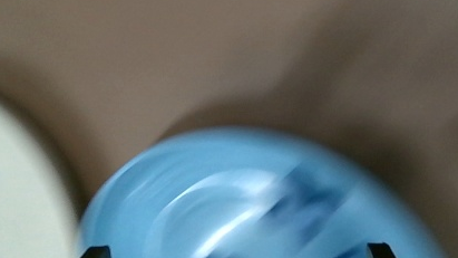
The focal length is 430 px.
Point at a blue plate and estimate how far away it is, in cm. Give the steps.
Location: (237, 230)
Endpoints: (83, 243), (436, 243)
Span in pixels = 436 - 83 = 353 px
Real span ≈ 18.9 cm
Distance from the camera = focal length · real span / span in pixels = 430 · 18.9 / 353 = 23.0 cm
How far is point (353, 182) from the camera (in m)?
0.199
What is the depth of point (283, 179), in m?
0.212
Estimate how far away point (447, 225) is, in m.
0.196
